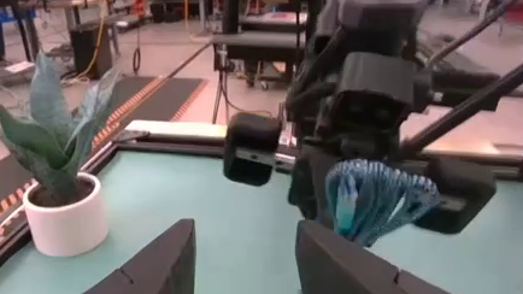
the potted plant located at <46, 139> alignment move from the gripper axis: 19.8 cm left; 6.4 cm down
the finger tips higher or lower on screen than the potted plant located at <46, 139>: lower
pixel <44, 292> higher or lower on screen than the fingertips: lower
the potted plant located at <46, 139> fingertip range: 38.8 cm
